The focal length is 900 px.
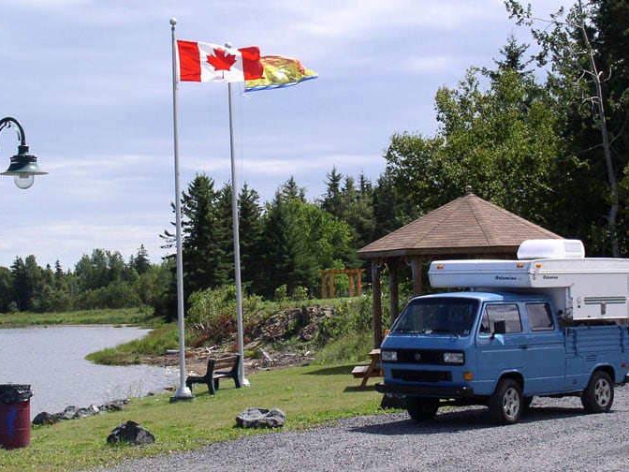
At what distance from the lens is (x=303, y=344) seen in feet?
152

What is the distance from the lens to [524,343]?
13869mm

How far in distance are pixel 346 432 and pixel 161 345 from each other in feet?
140

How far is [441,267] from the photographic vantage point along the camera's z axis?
15427mm

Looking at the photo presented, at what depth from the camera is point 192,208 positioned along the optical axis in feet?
253

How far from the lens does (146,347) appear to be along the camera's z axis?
2137 inches

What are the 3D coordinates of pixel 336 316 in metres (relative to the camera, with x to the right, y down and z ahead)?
(1.11, 4.03, 45.45)

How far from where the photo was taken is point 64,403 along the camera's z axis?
2851 centimetres

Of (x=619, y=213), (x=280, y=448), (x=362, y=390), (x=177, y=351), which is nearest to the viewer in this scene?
(x=280, y=448)

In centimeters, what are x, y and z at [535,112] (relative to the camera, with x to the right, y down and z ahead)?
(1026, -570, 4191)

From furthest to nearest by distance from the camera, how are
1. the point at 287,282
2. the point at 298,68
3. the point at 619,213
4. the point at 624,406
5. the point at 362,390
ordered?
the point at 287,282 > the point at 619,213 > the point at 298,68 > the point at 362,390 > the point at 624,406

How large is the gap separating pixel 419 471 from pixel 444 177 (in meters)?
29.3

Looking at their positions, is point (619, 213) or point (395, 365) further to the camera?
point (619, 213)

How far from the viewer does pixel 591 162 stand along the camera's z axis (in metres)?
38.7

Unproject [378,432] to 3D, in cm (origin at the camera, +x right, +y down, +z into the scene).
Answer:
(94, 288, 1325)

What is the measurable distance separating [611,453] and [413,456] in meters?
2.37

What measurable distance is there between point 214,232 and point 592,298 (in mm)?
62353

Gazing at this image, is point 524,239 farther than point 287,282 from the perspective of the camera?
No

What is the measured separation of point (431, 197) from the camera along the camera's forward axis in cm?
3929

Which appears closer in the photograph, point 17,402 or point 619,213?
point 17,402

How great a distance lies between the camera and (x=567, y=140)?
129 ft

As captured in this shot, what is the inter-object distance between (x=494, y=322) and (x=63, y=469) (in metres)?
6.56

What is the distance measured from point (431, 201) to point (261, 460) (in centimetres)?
2885
